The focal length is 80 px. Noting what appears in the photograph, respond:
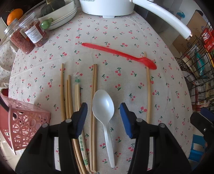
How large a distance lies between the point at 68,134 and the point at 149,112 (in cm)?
14.1

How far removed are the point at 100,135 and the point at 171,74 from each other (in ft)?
0.717

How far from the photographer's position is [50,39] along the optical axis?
0.197 meters

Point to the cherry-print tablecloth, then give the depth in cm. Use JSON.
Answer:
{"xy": [120, 33], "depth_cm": 19.5}

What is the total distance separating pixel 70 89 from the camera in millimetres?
149

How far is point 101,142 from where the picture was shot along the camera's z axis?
4.75 inches

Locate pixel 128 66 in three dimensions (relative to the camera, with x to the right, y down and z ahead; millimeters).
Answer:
(52, -37, 165)

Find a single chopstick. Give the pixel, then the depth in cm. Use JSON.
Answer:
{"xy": [148, 87], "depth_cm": 14.9}

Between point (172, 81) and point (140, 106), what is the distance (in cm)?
11.4

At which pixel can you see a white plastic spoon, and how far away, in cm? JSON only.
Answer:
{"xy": [105, 120], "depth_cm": 12.8}

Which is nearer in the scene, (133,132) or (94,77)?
(133,132)

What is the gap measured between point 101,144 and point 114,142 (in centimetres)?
2.4

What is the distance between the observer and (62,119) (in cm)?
13.3

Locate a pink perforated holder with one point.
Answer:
(23, 123)

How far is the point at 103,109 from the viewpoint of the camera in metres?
0.128

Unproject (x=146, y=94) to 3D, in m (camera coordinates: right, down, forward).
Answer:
(0.086, 0.020, 0.146)

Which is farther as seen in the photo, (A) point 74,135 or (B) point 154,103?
(B) point 154,103

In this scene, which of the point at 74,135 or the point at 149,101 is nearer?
the point at 74,135

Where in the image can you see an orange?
[14,15]

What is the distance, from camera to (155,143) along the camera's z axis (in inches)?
1.91

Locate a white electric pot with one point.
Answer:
(107, 6)

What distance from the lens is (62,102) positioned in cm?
14.1

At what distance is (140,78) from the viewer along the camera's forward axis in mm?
156
